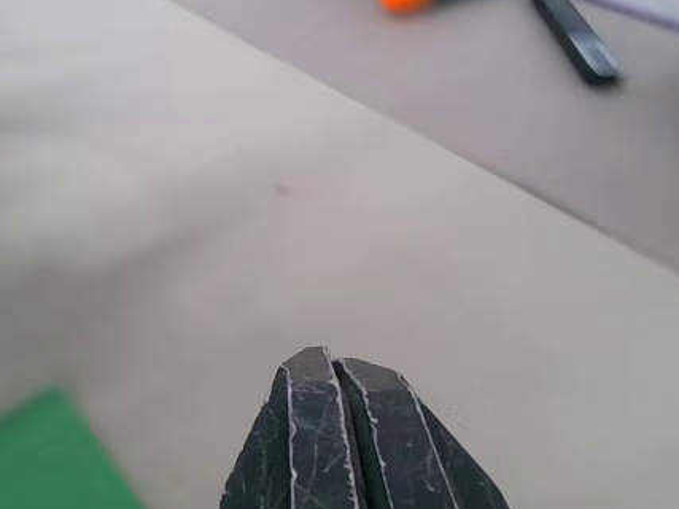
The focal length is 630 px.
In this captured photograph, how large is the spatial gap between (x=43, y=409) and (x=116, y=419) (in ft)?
0.06

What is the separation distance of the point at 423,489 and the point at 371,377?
19mm

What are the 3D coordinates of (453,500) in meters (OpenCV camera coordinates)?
(0.012, 0.025, 0.063)

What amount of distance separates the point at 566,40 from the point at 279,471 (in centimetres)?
29.4

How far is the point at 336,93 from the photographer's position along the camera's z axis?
0.27 meters

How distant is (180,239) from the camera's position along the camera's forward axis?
0.19 metres

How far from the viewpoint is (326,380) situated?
0.08 m

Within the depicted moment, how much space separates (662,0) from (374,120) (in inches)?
7.16

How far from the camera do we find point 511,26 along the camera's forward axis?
0.34 metres

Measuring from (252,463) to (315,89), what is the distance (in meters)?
0.22

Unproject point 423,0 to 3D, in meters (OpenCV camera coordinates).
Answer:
(0.044, -0.133, 0.340)

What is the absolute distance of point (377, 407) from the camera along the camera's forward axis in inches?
2.89

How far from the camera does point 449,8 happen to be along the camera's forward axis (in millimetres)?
347

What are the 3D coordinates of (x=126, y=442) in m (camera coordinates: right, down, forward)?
(-0.049, 0.043, 0.136)

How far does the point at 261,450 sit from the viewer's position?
0.07m

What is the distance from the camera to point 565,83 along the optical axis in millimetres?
292

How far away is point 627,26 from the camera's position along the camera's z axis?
339 millimetres
